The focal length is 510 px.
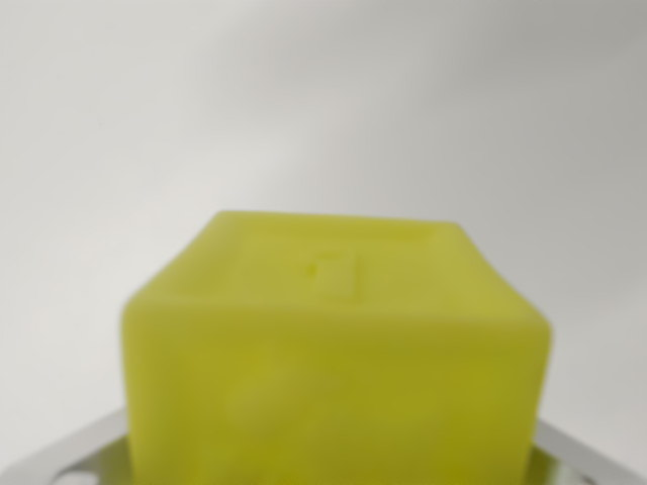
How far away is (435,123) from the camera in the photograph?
265 millimetres

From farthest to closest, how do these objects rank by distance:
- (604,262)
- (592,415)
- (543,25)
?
1. (592,415)
2. (604,262)
3. (543,25)

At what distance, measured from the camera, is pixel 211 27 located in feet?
0.825

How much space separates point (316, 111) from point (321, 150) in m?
0.020

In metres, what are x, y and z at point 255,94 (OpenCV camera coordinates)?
(-0.039, -0.076, 0.261)

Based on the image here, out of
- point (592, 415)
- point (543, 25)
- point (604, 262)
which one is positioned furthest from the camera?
point (592, 415)

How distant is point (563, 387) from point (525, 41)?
0.660 feet

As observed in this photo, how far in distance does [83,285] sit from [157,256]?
0.154ft

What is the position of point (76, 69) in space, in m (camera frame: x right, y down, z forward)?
(-0.127, -0.087, 0.257)

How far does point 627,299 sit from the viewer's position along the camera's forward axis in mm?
295

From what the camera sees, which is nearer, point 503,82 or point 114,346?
point 503,82

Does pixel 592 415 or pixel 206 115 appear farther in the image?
pixel 592 415

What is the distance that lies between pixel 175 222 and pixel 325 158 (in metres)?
0.090

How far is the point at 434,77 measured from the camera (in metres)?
0.258

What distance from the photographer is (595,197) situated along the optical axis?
27.7 cm

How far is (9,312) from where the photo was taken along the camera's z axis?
0.979 ft

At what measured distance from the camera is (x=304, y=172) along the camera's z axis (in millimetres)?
273

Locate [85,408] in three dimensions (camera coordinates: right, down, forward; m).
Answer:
(-0.151, 0.102, 0.318)

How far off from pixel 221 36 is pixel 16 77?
4.17 inches

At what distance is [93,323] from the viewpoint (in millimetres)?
300

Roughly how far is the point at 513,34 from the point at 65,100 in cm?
22.6

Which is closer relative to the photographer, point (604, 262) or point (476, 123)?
point (476, 123)

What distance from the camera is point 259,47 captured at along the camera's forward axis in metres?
0.254
